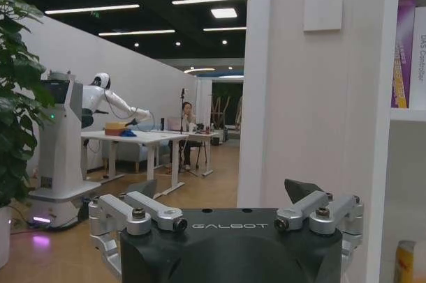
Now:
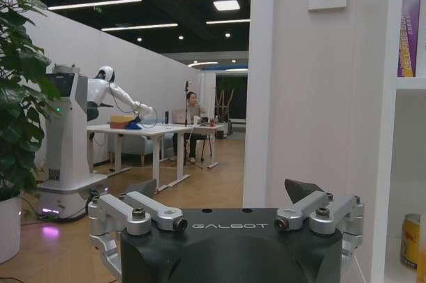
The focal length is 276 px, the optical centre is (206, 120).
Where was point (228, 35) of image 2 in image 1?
[224, 42]
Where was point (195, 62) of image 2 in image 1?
[192, 68]
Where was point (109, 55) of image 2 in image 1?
[105, 61]
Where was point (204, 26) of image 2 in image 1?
[202, 32]
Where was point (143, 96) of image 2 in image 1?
[138, 103]
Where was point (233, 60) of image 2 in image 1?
[230, 67]
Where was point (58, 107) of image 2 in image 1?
[52, 114]
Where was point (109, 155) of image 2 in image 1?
[104, 162]
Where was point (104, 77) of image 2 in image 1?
[99, 84]
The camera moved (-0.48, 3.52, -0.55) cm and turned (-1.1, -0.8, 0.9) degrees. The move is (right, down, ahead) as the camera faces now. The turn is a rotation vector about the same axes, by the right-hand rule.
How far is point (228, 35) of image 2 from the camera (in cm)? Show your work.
Same point in image 1: (224, 42)
Lens distortion: small
With the camera's turn undone = (224, 42) rotated by (1.1, 0.8, -0.9) degrees = (227, 36)
Parallax in x = 227 - 228 = -1 px, too small to triangulate
Estimated depth ≈ 687.2 cm
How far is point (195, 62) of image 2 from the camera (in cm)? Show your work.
Same point in image 1: (192, 68)
Lens distortion: small
With the camera's turn undone = (192, 68) rotated by (1.1, 0.8, -0.9) degrees = (195, 63)
Parallax in y = 63 - 62 = 1 px, too small to triangulate
Estimated depth ≈ 692.4 cm
